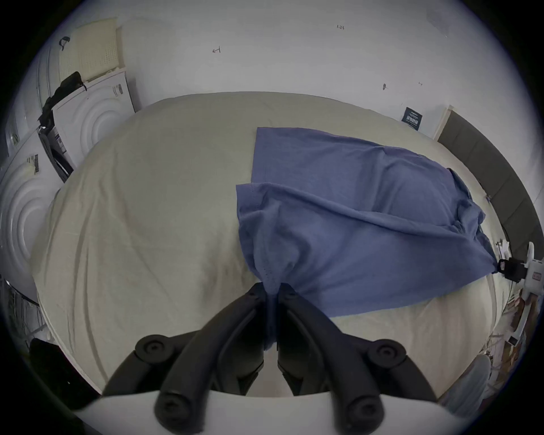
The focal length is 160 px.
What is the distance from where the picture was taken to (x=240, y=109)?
430 mm

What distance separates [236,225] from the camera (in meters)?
0.185

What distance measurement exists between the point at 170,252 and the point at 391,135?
70.4 centimetres

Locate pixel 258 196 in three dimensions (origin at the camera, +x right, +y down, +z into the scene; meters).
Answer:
(-0.018, -0.028, 0.204)

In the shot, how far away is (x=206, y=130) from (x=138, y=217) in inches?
10.20

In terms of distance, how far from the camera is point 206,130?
0.330 m

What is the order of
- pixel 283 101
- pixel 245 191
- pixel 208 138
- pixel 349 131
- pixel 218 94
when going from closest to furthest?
1. pixel 245 191
2. pixel 208 138
3. pixel 349 131
4. pixel 283 101
5. pixel 218 94

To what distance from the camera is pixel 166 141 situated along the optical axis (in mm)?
306

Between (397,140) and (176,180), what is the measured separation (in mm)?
654

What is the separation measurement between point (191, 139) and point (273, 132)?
18.5cm

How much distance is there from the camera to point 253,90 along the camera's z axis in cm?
71.5

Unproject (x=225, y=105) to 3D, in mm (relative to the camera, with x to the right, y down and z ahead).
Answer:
(-170, -407, 471)

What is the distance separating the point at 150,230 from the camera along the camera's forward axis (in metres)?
0.172

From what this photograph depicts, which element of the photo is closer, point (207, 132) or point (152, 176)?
point (152, 176)

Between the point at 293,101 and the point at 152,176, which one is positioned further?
the point at 293,101

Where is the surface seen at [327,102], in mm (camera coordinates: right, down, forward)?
(264, -551, 606)

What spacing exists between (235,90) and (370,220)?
0.965 meters

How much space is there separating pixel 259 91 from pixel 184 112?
19.33 inches

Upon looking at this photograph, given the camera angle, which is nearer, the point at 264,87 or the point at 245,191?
the point at 245,191

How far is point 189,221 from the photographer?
0.602 ft

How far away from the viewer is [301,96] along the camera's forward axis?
2.156 ft

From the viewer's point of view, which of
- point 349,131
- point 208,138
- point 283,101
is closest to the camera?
point 208,138

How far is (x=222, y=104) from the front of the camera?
47.6 centimetres
